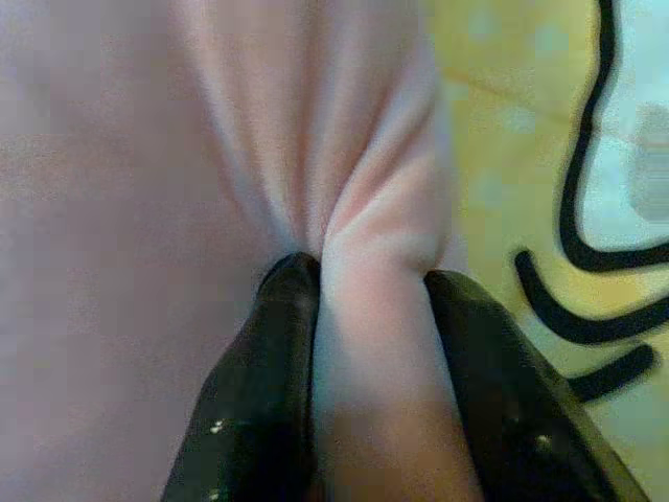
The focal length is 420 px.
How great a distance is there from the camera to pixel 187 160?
0.295 ft

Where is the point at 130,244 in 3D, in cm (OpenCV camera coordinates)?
(-4.1, -0.1, 8.5)

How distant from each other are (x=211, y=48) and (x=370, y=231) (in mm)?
48

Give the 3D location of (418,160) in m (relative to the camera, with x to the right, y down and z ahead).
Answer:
(0.017, -0.018, 0.088)

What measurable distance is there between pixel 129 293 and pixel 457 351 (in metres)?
0.063

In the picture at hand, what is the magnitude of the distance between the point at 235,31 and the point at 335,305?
0.185 ft

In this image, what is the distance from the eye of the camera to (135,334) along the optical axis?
0.274 ft

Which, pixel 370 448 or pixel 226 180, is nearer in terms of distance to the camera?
pixel 370 448

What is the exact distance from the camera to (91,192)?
83 millimetres

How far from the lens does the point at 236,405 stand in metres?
0.058

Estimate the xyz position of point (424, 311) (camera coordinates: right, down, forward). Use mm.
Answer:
(16, 11, 75)

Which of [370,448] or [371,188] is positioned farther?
[371,188]

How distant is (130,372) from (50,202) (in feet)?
0.117

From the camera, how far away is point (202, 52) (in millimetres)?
84

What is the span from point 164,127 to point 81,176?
0.061ft

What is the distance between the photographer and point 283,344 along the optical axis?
0.065 meters

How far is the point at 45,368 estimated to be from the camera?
79 millimetres

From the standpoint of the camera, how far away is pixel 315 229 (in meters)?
0.090

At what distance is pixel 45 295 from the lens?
0.079 metres

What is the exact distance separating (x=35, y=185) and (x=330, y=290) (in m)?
0.059
